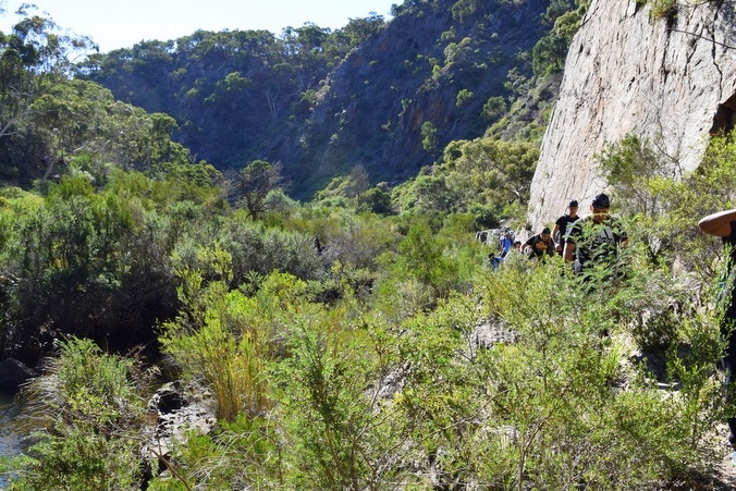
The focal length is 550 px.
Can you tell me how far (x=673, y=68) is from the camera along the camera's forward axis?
9.09 metres

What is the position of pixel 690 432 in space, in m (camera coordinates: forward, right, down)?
(2.70, 1.61, 0.93)

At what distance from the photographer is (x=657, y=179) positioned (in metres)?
5.07

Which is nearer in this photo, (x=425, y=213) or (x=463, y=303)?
(x=463, y=303)

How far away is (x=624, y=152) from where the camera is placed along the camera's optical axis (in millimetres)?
7261

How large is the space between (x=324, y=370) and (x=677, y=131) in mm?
7710

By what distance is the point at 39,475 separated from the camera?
107 inches

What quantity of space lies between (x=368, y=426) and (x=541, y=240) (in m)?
5.24

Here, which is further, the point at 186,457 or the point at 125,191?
the point at 125,191

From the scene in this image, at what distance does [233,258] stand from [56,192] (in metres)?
5.21

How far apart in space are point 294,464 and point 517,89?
200 ft

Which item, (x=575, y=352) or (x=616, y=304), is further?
(x=616, y=304)

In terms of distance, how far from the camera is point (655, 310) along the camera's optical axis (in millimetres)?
4237

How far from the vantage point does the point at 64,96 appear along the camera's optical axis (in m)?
38.8

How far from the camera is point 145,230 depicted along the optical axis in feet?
49.8

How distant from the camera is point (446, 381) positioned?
3.01 meters

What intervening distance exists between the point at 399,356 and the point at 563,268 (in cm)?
112

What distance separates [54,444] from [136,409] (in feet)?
2.48

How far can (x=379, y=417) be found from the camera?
2735 millimetres

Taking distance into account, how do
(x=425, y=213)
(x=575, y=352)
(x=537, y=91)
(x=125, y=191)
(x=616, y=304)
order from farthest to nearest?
(x=537, y=91) → (x=425, y=213) → (x=125, y=191) → (x=616, y=304) → (x=575, y=352)

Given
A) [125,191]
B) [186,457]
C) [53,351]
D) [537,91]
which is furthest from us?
[537,91]

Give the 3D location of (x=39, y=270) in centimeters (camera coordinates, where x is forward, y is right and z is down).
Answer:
(1291, -769, 59)

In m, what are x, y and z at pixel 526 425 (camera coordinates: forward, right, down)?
(2.62, 0.76, 0.86)
